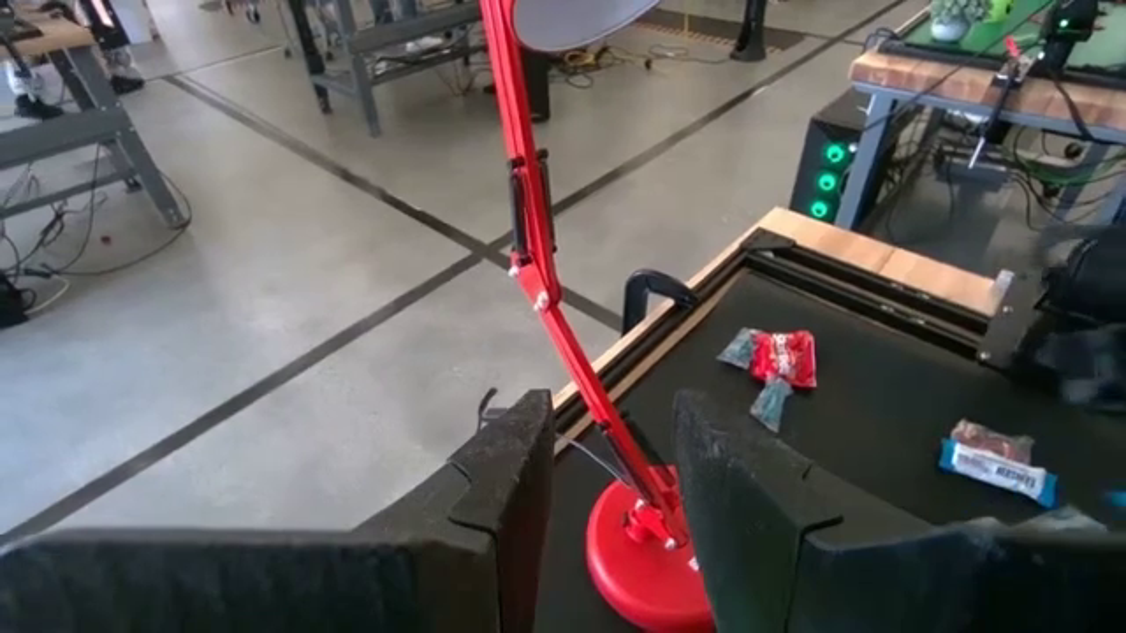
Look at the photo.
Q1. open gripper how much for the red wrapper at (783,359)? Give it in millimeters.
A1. Roughly 70 millimetres.

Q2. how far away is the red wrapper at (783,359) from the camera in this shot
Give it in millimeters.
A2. About 660 millimetres.

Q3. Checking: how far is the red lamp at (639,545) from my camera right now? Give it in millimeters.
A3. I'd estimate 485 millimetres.

